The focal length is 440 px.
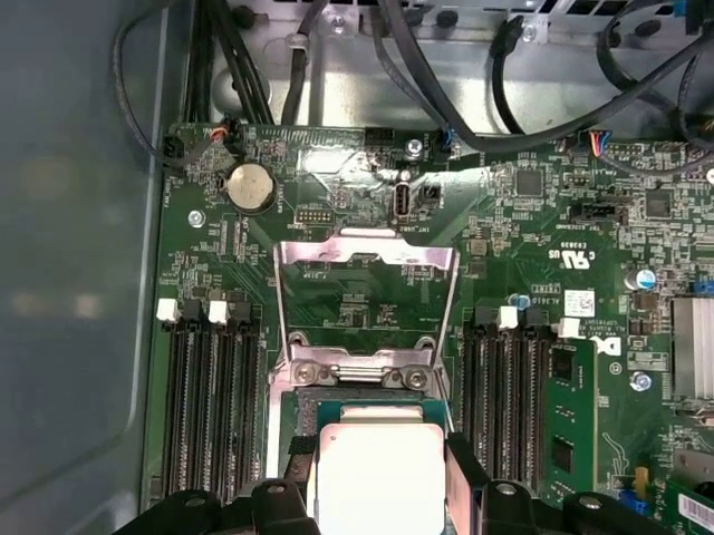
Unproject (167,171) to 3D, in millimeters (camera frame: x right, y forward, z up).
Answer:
(-82, 193, 44)

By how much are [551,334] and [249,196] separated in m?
0.138

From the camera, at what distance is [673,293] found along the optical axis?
19.2cm

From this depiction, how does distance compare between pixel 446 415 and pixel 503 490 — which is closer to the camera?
pixel 503 490

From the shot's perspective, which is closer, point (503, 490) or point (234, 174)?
point (503, 490)

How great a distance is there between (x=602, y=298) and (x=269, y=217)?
0.150 m

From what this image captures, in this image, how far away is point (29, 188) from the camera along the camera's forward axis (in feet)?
0.394

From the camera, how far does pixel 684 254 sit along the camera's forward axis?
19.3 centimetres

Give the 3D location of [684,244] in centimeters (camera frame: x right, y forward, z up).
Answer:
(14.6, 19.4, 1.2)

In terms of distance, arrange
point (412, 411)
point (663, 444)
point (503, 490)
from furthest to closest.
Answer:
point (663, 444) → point (412, 411) → point (503, 490)

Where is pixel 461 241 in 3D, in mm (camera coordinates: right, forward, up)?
(47, 194, 14)

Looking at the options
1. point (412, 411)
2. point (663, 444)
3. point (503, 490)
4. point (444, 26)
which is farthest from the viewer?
point (444, 26)

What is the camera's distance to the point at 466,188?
0.196 m

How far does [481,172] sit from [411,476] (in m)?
0.129

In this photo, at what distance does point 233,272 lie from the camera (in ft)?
0.630

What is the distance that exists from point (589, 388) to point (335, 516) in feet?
0.328

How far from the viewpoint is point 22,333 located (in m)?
0.119

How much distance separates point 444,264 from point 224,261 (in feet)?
0.312

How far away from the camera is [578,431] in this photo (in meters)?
0.162

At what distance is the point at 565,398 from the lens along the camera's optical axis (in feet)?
0.558

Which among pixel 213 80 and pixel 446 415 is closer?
pixel 446 415

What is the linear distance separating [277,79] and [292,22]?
0.029 metres

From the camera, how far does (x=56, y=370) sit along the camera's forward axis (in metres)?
0.133
